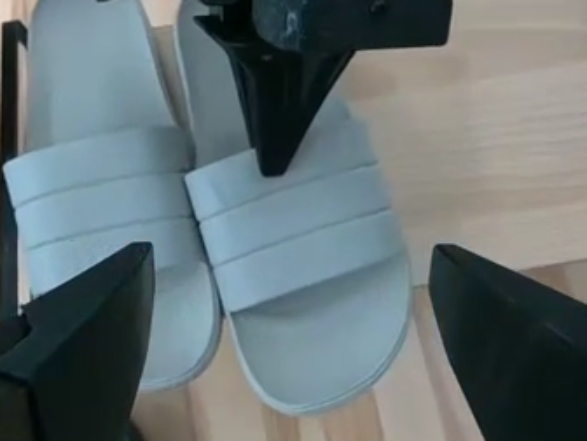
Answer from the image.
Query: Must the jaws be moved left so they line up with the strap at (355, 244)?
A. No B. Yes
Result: A
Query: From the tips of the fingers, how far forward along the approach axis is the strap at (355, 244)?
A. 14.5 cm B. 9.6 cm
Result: A
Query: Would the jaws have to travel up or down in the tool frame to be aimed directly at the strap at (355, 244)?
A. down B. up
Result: A
